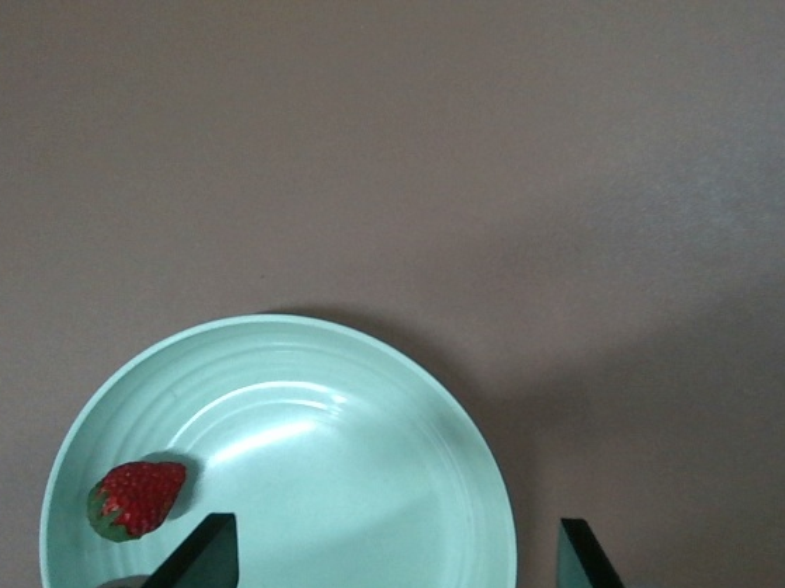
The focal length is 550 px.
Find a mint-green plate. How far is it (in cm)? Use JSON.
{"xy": [358, 477], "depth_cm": 24.0}
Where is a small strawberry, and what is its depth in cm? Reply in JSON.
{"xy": [129, 501], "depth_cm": 22.0}
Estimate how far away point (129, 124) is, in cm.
24.5
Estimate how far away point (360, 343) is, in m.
0.216
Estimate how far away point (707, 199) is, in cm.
23.3
